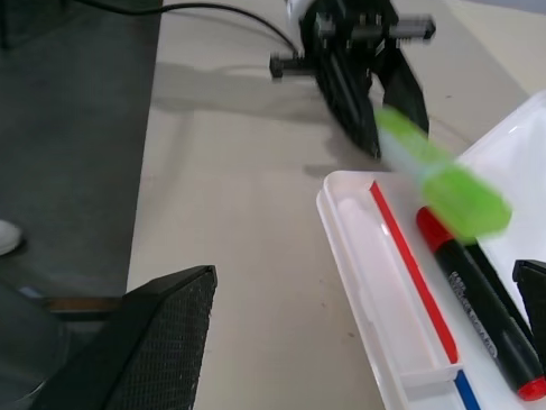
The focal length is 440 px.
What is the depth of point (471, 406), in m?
0.218
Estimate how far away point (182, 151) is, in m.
0.313
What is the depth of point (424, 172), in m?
0.260
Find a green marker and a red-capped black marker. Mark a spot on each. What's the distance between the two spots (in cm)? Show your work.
Green marker: at (465, 203), depth ≈ 24.1 cm
Red-capped black marker: at (500, 333), depth ≈ 24.2 cm
Offset in the image plane ≈ 7.3 cm
Depth offset = 24.2 − 24.1 = 0.1 cm
Distance = √(offset in the image plane² + depth offset²) = √(7.3² + 0.1²) = 7.3 cm
